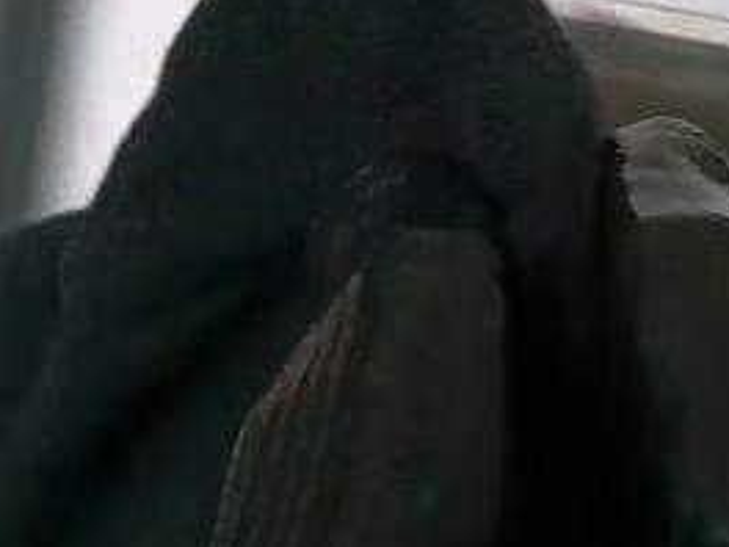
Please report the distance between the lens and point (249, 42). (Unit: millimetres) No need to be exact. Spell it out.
One hundred one millimetres

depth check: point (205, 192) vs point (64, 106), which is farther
Point (64, 106)

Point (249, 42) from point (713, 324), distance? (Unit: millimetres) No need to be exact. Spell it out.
Fifty-three millimetres

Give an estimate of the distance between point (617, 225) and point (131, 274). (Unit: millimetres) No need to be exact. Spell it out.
Fifty-one millimetres

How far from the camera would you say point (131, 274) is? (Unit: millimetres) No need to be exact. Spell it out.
One hundred nine millimetres

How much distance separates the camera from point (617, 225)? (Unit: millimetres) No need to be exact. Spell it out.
Seventy-eight millimetres

